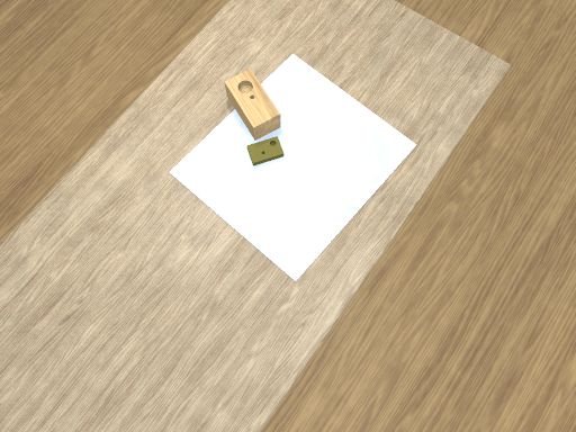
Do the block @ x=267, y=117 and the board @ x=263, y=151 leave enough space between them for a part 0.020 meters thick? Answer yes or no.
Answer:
No
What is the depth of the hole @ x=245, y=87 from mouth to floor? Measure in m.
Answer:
About 0.018 meters
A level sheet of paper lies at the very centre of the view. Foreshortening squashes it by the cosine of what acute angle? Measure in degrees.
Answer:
About 19 degrees
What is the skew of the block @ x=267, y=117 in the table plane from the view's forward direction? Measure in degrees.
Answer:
About 30 degrees
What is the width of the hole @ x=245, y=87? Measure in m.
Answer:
About 0.033 meters
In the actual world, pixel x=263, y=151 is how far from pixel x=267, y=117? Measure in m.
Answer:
About 0.073 meters
